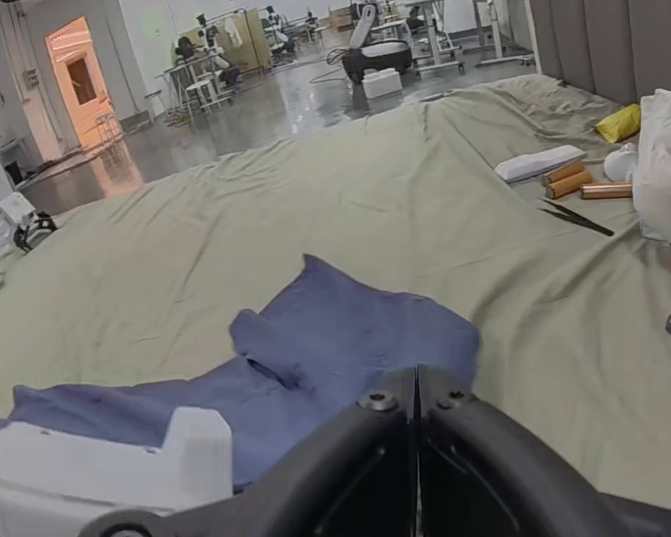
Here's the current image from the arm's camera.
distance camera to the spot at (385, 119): 41.2 inches.
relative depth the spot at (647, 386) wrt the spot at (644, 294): -2.6 inches.
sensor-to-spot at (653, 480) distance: 8.4 inches.
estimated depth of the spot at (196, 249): 29.0 inches.
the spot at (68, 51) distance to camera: 231.9 inches.
